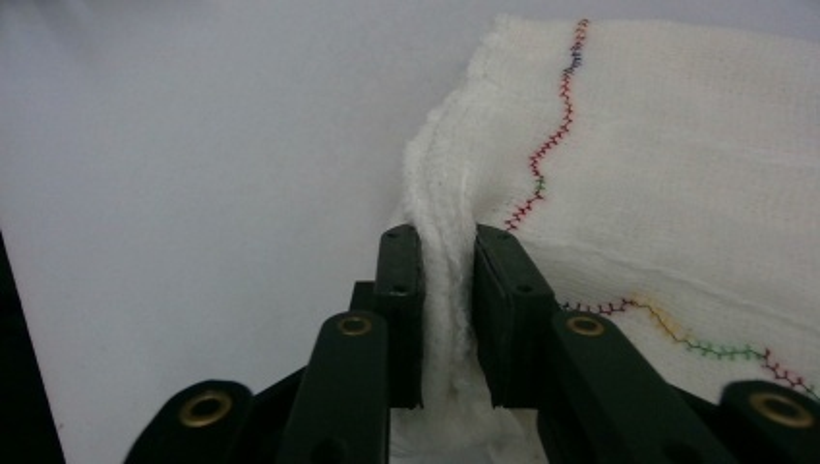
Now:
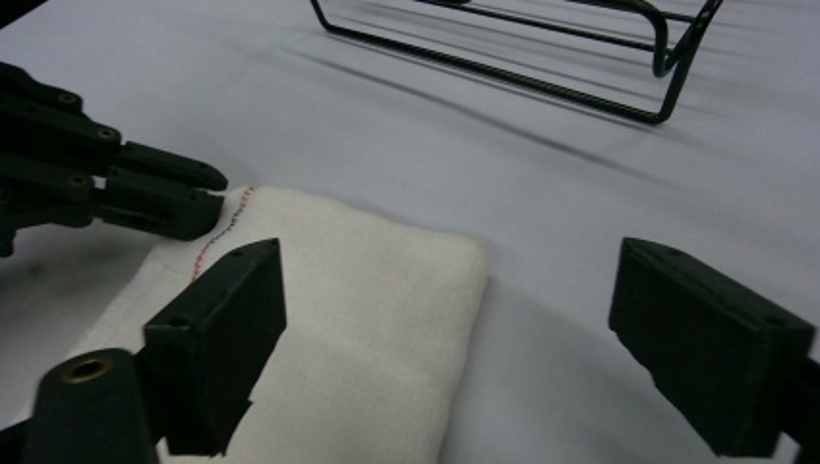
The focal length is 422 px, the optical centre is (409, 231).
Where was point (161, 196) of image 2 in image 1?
moved
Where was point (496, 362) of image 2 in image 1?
out of view
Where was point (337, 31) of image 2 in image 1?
out of view
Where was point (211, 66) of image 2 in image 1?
out of view
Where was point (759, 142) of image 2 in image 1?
out of view
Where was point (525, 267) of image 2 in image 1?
out of view
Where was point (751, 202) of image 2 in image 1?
out of view
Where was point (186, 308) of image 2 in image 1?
on the gripper
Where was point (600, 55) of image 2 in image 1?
out of view
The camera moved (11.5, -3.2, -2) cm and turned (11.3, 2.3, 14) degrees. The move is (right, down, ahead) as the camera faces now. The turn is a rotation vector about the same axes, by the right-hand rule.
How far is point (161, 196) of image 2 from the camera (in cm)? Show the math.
Same point in image 1: it moved, so can't triangulate
Estimated depth ≈ 15.6 cm
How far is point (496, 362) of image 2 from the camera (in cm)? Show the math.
Same point in image 1: out of view, so can't triangulate
Estimated depth ≈ 12.8 cm
